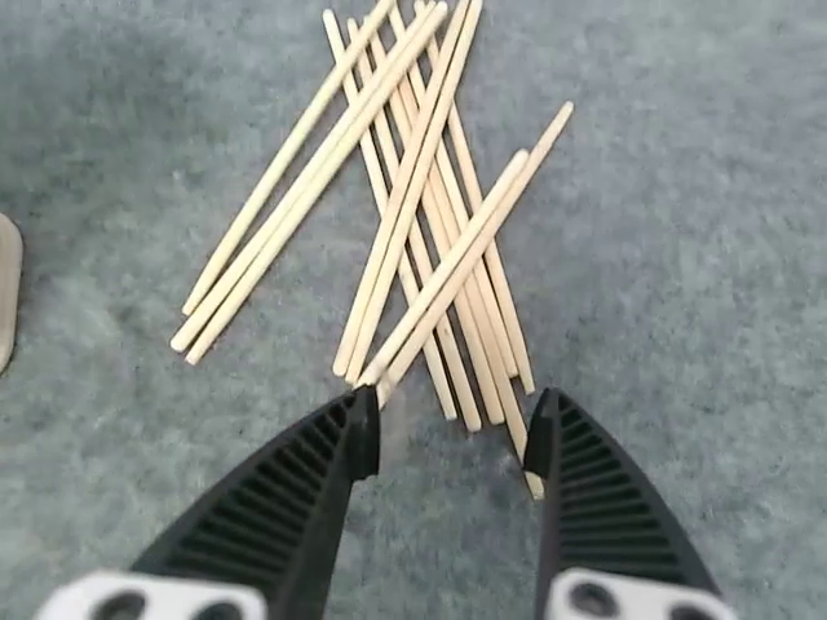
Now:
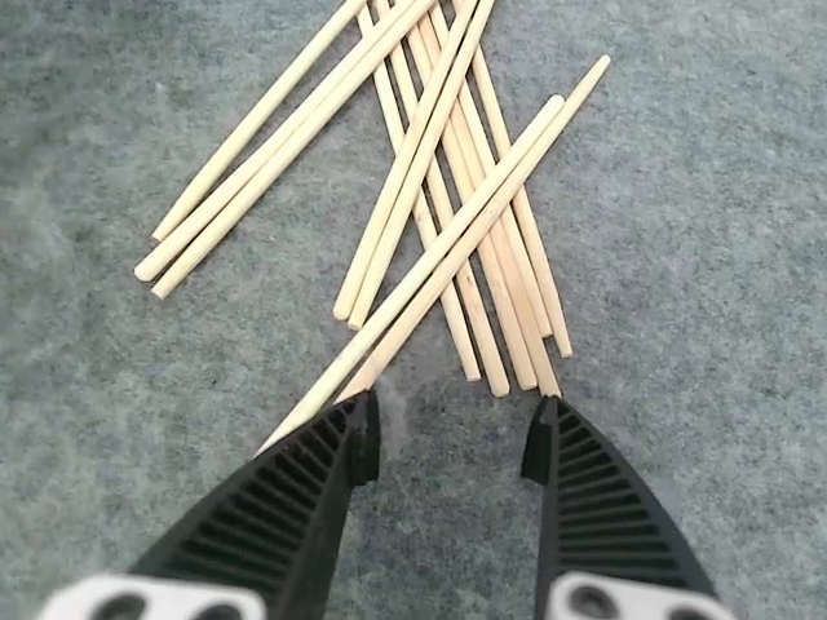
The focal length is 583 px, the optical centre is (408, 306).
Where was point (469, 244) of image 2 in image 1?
[448, 296]
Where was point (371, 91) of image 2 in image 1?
[358, 158]
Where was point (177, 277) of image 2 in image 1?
[205, 344]
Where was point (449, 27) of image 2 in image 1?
[425, 86]
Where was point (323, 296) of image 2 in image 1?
[325, 352]
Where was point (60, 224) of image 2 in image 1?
[106, 304]
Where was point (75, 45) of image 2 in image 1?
[101, 136]
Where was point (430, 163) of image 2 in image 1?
[412, 223]
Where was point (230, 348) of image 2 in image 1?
[252, 402]
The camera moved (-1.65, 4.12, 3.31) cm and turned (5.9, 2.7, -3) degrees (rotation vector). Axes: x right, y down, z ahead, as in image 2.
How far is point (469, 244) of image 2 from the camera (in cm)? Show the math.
In image 1: (448, 296)
Lens distortion: small
Without the rotation = (448, 296) rotated by (-5.9, -2.7, 3) degrees = (419, 357)
Parallax in y = 357 - 244 = 113 px
Pixels from centre = 357 - 306 = 51 px
Depth = (focal length * move down - pixels from centre * move ahead) / parallax = (583 * 4.12 - 51 * 3.31) / 113 = (2401.96 - 168.81) / 113 = 2233.15 / 113 = 19.8 cm
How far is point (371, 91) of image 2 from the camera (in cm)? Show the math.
In image 1: (358, 158)
Lens distortion: small
Without the rotation = (358, 158) rotated by (-5.9, -2.7, 3) degrees = (338, 217)
Parallax in y = 217 - 91 = 126 px
Pixels from centre = 217 - 306 = -89 px
Depth = (focal length * move down - pixels from centre * move ahead) / parallax = (583 * 4.12 - (-89) * 3.31) / 126 = (2401.96 - (-294.59)) / 126 = 2696.55 / 126 = 21.4 cm
